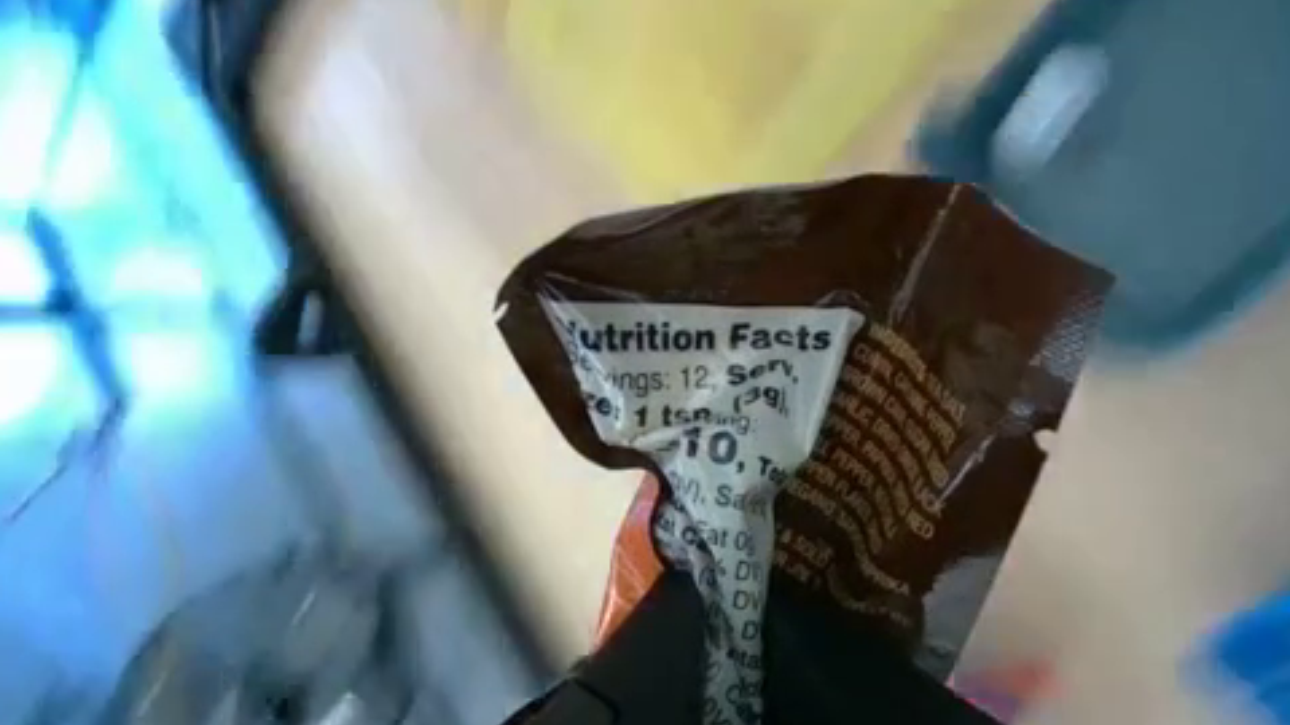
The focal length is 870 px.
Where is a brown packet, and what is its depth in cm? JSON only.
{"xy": [802, 345], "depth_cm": 8.6}
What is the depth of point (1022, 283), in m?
0.086
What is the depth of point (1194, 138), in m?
0.266
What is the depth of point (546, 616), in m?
0.460
